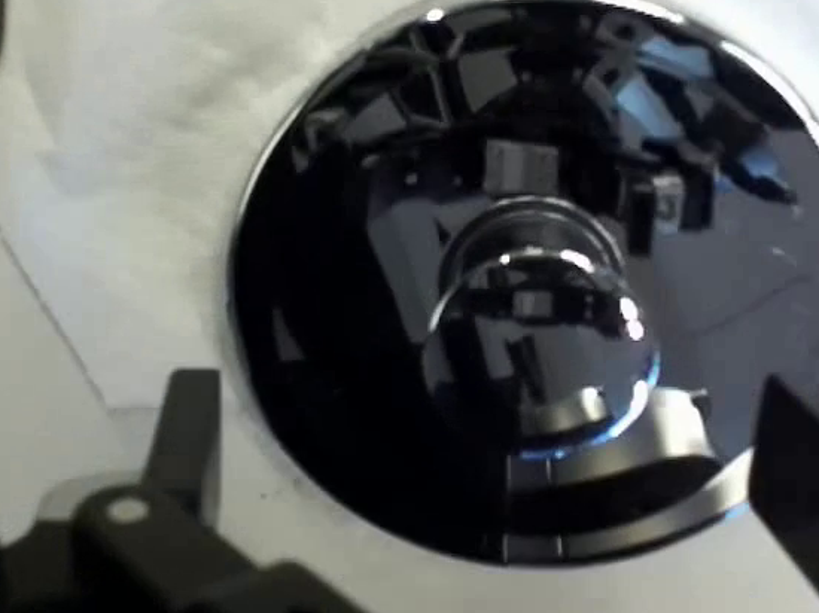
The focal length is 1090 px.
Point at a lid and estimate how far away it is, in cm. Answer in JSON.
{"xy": [362, 360], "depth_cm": 24.2}
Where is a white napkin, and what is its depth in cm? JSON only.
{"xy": [154, 48], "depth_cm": 23.4}
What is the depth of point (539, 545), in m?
0.252
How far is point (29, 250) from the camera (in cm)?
25.9
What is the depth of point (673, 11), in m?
0.209
